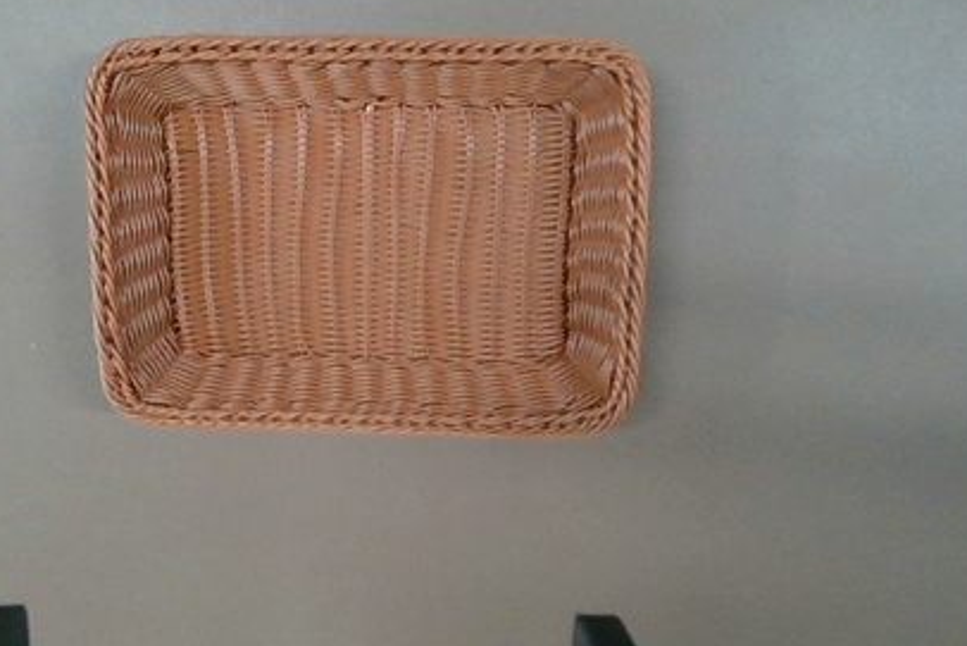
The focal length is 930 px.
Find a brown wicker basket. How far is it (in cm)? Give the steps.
Position in the image: (387, 234)
Edge pixels: (94, 231), (644, 237)
Apparent size = sqrt((644 - 94)**2 + (237 - 231)**2) = 550 px
Real size ~ 34.2 cm
Depth = focal length * real size / apparent size = 930 * 34.2 / 550 = 57.8 cm
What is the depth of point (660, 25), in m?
0.60
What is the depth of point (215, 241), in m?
0.64
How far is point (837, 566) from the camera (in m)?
0.66
